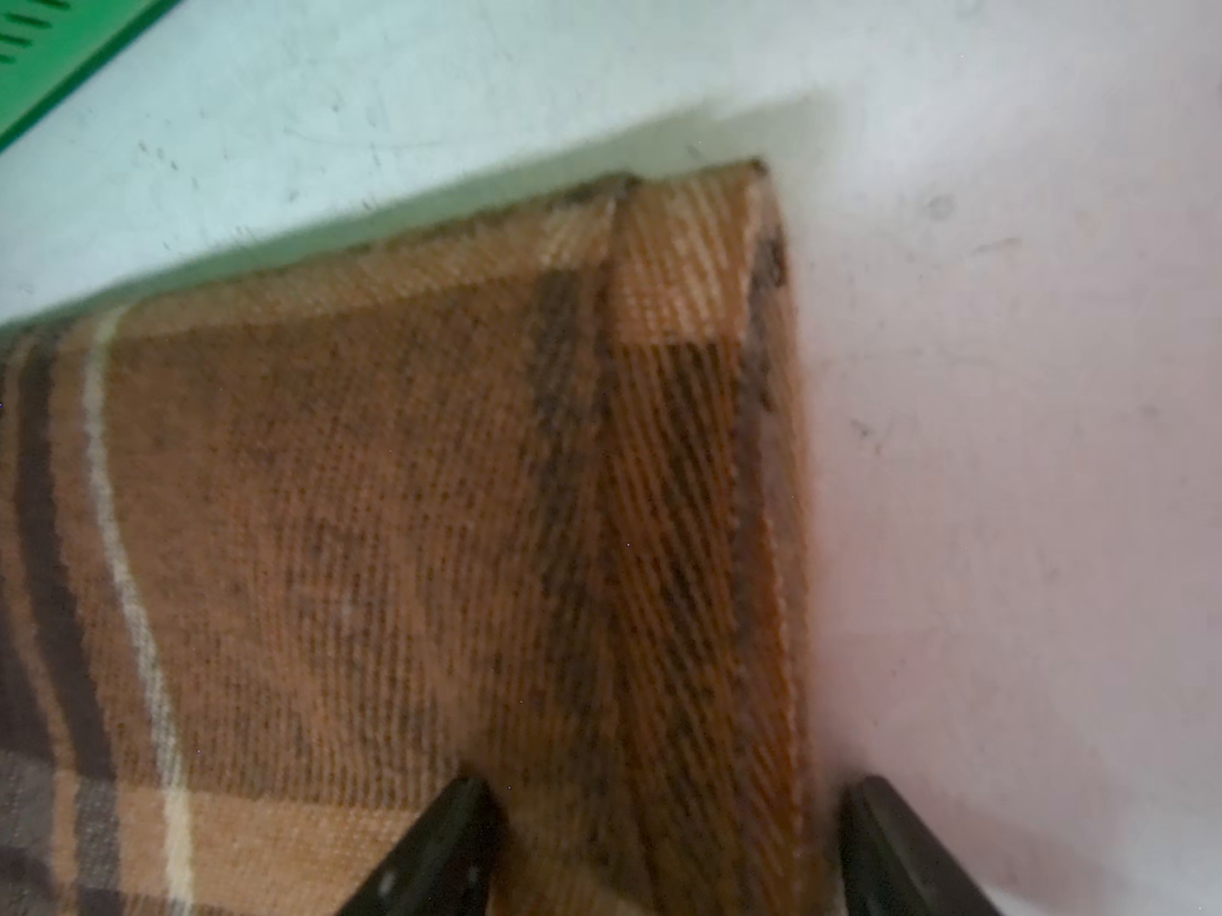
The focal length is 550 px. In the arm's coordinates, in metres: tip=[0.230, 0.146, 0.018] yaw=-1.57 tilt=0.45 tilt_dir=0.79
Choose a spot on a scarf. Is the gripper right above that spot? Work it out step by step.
Scarf: at (342, 515)
Spot straight below the gripper: (686, 810)
Offset right in the image ≈ -0.052 m
Offset up in the image ≈ 0.048 m
Image right, in the arm's axes = (cos(yaw), sin(yaw)) = (cos(-1.57), sin(-1.57)) = (0.001, -1.000)
Image up, in the arm's axes = (-sin(yaw), cos(yaw)) = (1.000, 0.001)
Move = offset right × image right + offset up × image up = -0.052 × (0.001, -1.000) + 0.048 × (1.000, 0.001) = (0.048, 0.052) m
Target = tip + move = (0.230, 0.146) + (0.048, 0.052) = (0.278, 0.198) m
Distance to move = √(0.048² + 0.052²) = 0.071 m
Lined up (within 0.02 m)? 0.071 ≥ 0.02, so no
